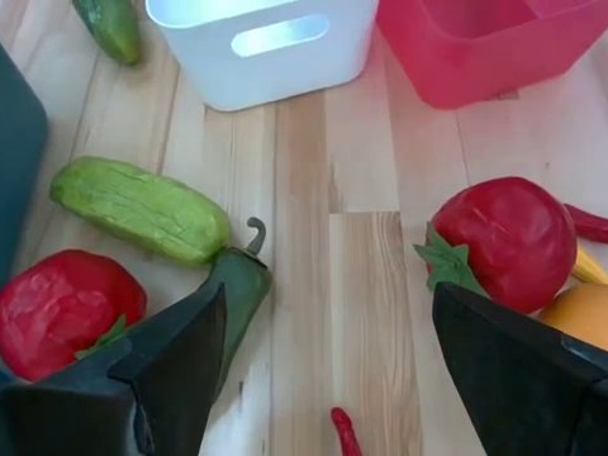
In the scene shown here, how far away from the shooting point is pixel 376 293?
0.770 feet

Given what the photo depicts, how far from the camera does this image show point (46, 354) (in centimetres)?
17.9

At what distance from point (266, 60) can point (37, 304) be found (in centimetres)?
18.6

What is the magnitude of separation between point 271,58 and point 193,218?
0.374 ft

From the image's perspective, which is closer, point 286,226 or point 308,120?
point 286,226

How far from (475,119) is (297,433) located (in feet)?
0.737

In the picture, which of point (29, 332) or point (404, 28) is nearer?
point (29, 332)

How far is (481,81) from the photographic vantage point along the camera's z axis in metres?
0.257

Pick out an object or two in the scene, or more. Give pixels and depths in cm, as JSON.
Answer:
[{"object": "cucumber", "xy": [137, 209], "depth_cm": 22.3}, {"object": "red tomato", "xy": [511, 241], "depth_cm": 17.9}, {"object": "red fruit", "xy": [67, 310], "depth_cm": 18.3}, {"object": "small red chili", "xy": [346, 431], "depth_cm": 20.3}, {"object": "dark green pepper", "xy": [236, 291], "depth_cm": 20.9}]

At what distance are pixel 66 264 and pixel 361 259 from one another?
0.517 feet

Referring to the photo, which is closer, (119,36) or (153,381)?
(153,381)

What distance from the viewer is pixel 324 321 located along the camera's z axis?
0.231 meters

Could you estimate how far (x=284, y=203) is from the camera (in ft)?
0.861

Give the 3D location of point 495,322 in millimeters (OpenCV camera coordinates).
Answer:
(37, 18, 81)

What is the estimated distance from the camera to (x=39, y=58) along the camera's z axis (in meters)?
0.333

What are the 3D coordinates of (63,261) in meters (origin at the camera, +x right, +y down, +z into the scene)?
(-0.118, 0.017, 0.198)

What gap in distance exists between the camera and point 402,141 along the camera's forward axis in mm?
275

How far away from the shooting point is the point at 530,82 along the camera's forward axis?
279 mm
